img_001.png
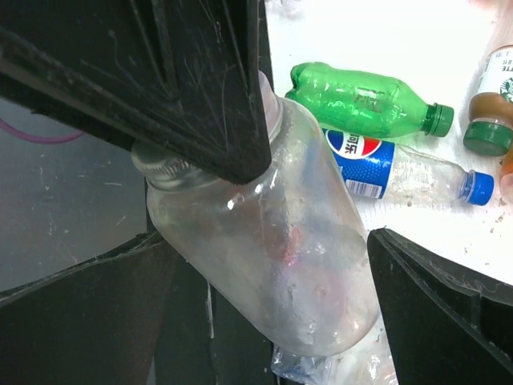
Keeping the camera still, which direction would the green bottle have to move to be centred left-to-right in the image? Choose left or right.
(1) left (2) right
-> 1
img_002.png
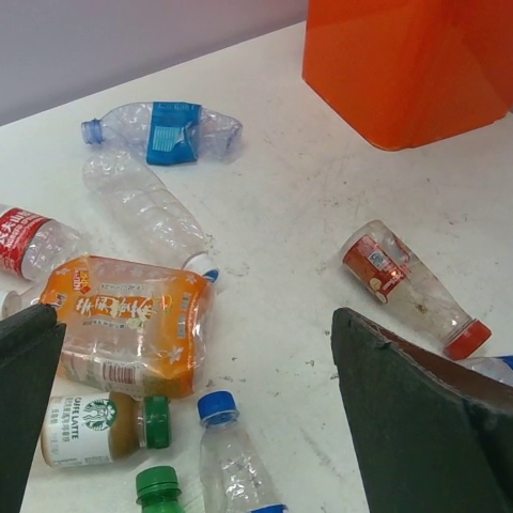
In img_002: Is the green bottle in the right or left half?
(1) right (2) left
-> 2
